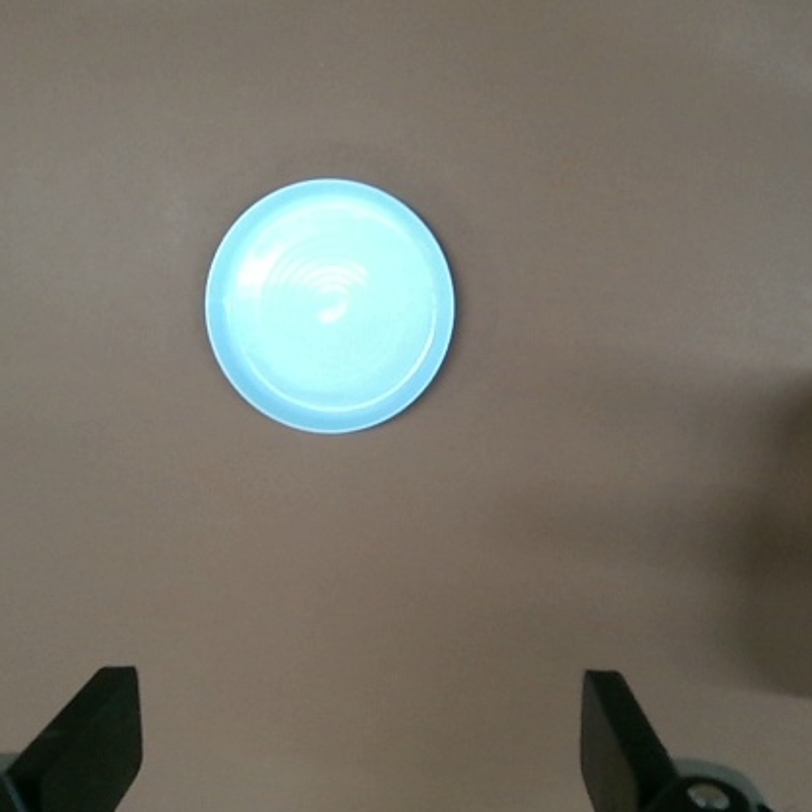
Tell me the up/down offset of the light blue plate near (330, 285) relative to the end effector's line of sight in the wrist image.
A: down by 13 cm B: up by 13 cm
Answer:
B: up by 13 cm
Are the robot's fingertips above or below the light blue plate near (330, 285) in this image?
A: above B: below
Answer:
B: below
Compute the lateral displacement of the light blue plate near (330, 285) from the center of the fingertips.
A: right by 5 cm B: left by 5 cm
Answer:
B: left by 5 cm
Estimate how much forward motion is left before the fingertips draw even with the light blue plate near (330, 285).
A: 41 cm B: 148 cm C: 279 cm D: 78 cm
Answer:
A: 41 cm
